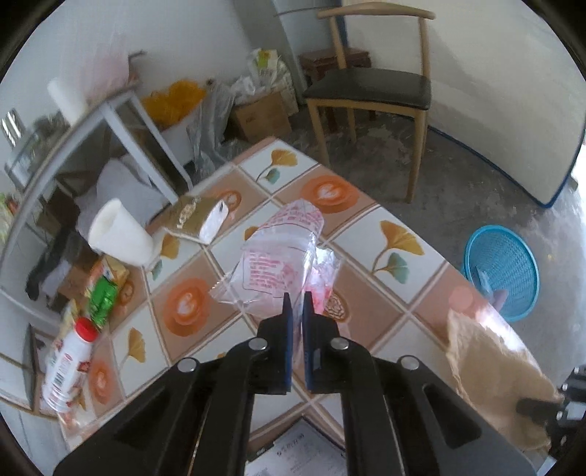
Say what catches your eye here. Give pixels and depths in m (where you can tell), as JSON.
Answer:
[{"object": "red cap", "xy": [86, 329]}, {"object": "gold packet", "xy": [197, 218], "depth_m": 0.240}, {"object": "tiled table", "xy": [370, 234], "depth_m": 0.201}, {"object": "green snack wrapper", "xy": [102, 298]}, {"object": "brown paper bag", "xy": [490, 370]}, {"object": "blue basket", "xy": [501, 271]}]

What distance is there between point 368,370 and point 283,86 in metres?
1.539

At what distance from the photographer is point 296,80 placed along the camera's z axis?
1.169m

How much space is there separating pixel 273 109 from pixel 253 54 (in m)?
0.691

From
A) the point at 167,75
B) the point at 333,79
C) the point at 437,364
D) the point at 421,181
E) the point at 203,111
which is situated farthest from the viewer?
the point at 167,75

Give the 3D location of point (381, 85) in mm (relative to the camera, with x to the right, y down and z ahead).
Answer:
(267, -490, 523)

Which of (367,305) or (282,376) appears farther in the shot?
(367,305)

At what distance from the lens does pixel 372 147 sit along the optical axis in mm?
969

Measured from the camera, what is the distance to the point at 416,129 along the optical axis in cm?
50.2

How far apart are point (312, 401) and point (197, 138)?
1229mm

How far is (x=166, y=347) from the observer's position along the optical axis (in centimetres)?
18.8

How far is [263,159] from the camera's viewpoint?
0.308 metres

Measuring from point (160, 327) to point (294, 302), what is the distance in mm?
187

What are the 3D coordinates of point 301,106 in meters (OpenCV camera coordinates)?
(0.057, -1.001, 1.392)

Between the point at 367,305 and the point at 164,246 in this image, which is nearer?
the point at 367,305

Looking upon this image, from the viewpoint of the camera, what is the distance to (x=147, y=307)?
0.222m

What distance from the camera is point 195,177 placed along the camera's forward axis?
107.3cm

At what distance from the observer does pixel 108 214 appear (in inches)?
8.79
